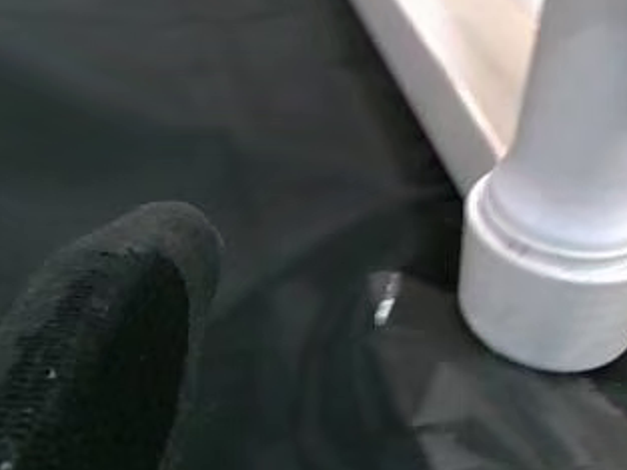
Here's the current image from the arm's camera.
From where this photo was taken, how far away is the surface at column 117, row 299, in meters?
0.078 m.
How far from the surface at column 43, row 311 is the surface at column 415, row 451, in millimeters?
129 mm.
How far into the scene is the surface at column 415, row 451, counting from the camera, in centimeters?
18.7 cm.
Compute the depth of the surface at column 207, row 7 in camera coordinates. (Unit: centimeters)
39.1 cm.
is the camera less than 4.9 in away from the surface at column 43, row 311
Yes.
